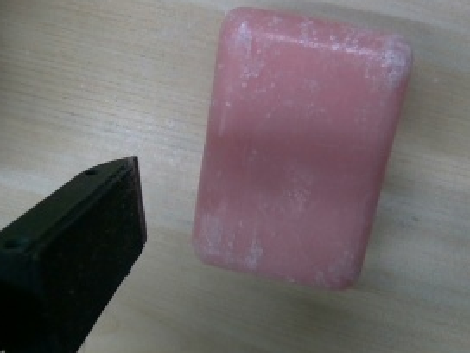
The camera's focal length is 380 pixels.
What's the depth of the pink soap bar in this frame? (in millimeters) Format: JSON
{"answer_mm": 101}
The pink soap bar: how long? (in millimeters) Format: JSON
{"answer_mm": 73}
What does the pink soap bar measure across? (in millimeters) Format: JSON
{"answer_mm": 50}
